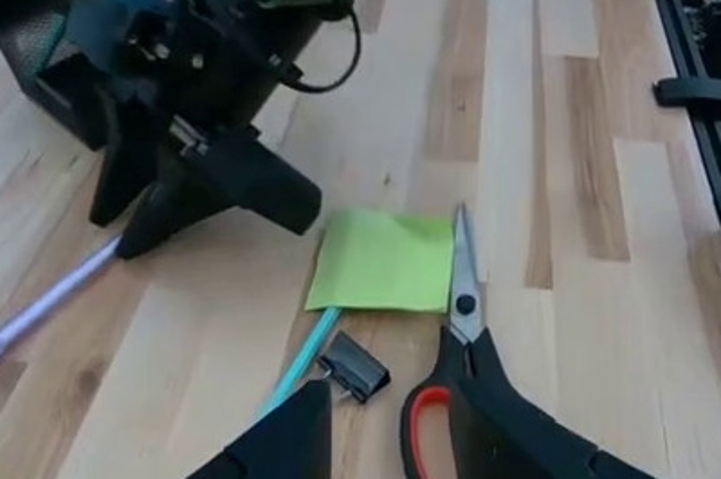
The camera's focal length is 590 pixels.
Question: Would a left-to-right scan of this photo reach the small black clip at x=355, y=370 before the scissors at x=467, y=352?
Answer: yes

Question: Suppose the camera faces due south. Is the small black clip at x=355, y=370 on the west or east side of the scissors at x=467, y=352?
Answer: east

